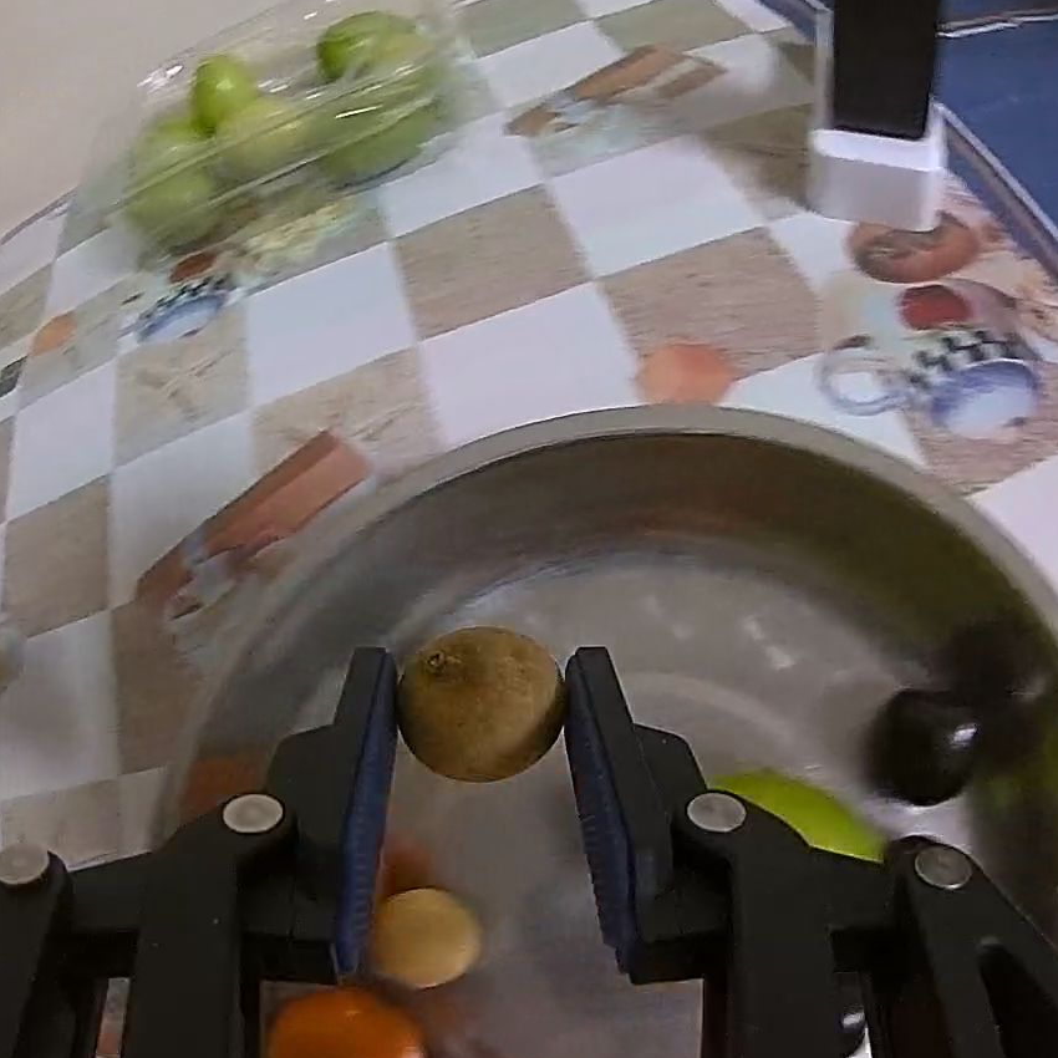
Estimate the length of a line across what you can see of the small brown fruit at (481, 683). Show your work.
True span ≈ 2.4 cm
Opposite edges: (481, 627), (481, 781)
Apparent span = 781 − 627 = 154 px
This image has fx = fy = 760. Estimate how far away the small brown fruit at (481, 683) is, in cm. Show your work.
Depth = focal length × true span ÷ apparent span = 760 × 2.4 ÷ 154 = 11.8 cm
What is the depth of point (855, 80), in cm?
20.1
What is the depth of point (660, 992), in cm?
14.8
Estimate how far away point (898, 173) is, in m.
0.214
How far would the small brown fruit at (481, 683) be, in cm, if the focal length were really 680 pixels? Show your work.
Depth = focal length × true span ÷ apparent span = 680 × 2.4 ÷ 154 = 10.6 cm
